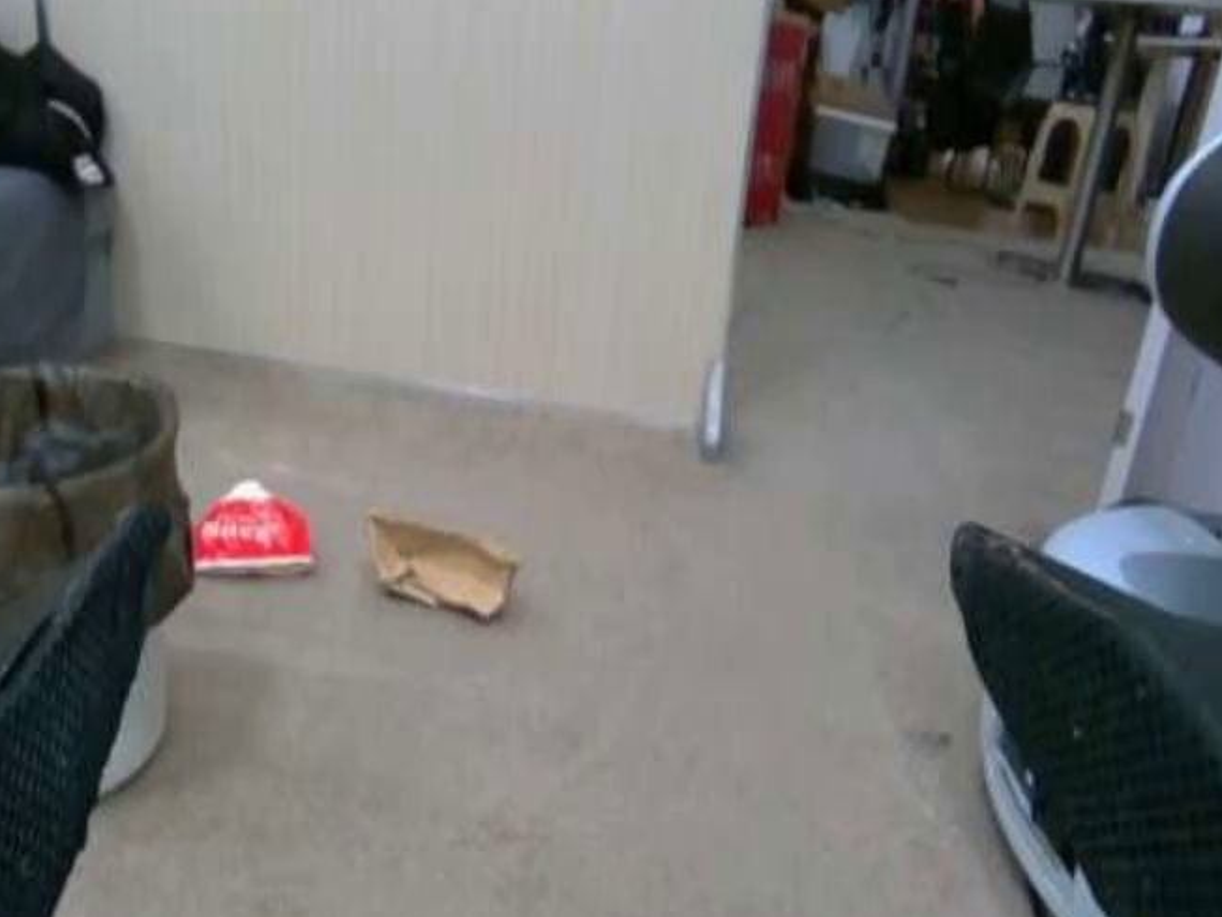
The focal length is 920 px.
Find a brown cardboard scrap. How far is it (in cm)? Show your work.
Location: (443, 569)
Opposite edges: (371, 550), (511, 586)
Span in the image = √((511 - 371)² + (586 - 550)²) = 145 px
Real span ≈ 18.5 cm
Distance from the camera = focal length · real span / span in the image = 920 · 18.5 / 145 = 117.4 cm
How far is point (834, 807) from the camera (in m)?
0.93
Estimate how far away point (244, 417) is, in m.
1.60
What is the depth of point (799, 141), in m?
4.12
